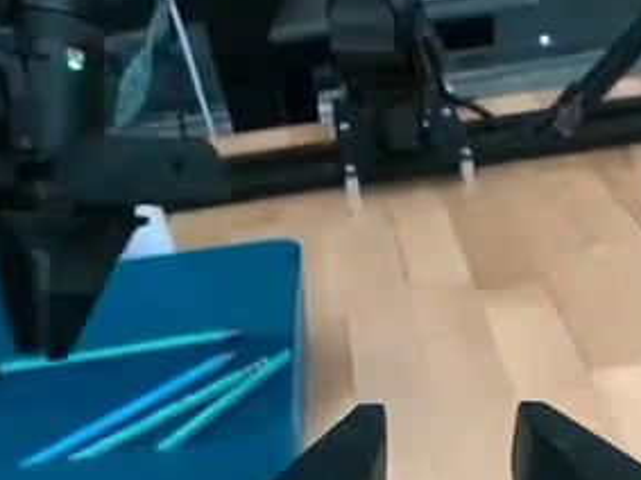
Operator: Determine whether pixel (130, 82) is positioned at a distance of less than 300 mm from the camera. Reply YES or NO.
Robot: NO
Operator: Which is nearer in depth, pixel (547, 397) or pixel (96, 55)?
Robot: pixel (96, 55)
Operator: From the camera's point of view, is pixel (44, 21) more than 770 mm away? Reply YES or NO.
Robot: NO
